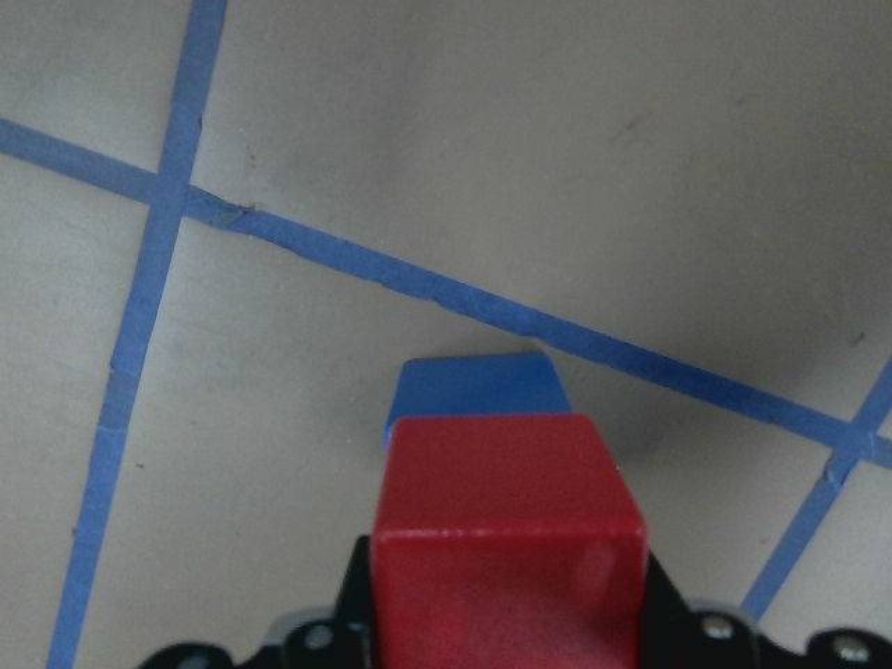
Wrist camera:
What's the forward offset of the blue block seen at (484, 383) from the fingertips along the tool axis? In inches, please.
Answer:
1.3
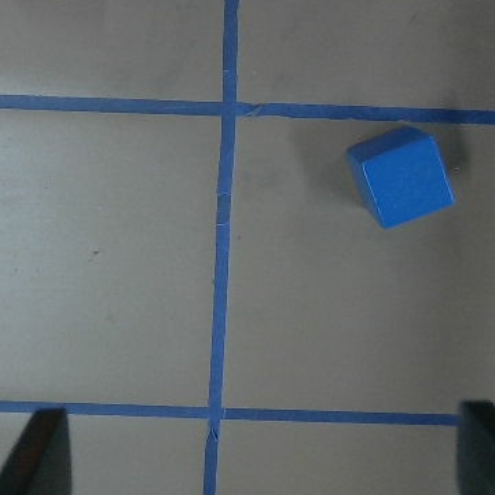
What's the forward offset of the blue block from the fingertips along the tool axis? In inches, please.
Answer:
10.0
